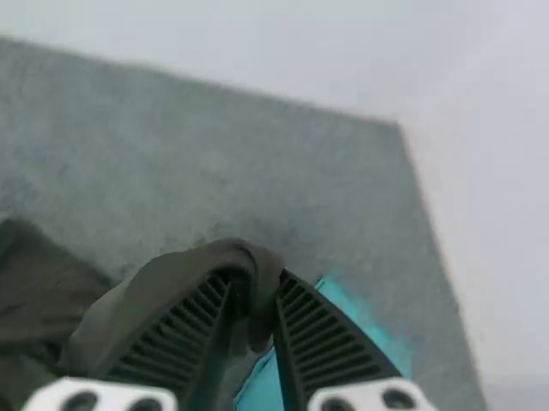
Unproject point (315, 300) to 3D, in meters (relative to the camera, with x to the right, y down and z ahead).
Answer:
(0.009, 0.027, 0.109)

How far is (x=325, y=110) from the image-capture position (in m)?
0.596

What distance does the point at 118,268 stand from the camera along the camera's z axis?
365mm

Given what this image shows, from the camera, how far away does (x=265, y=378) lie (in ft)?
1.176

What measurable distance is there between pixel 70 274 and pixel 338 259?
0.289 m

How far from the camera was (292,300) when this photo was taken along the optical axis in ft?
0.375

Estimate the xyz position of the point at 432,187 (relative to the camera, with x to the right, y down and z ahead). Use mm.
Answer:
(224, -28, 582)

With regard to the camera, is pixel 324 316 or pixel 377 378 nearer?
pixel 377 378

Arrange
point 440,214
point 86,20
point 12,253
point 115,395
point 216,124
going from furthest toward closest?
point 440,214 > point 216,124 > point 86,20 > point 12,253 > point 115,395

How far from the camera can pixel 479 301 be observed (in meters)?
0.505

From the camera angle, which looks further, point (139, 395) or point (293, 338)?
point (293, 338)

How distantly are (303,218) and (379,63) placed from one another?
0.235m

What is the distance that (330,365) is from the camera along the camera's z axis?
0.283ft

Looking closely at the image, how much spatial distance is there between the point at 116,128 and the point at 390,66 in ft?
1.181

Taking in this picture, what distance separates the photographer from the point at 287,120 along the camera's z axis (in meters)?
0.552

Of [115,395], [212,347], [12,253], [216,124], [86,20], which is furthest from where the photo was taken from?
[216,124]

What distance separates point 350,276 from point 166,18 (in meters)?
0.361

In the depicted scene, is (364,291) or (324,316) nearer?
(324,316)

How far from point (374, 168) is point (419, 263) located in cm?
15.3

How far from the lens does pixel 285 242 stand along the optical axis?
1.494 feet

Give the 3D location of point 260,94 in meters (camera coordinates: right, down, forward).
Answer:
(-0.033, -0.159, 0.549)

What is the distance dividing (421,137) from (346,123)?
12.1 centimetres

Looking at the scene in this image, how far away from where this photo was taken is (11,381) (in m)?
0.264
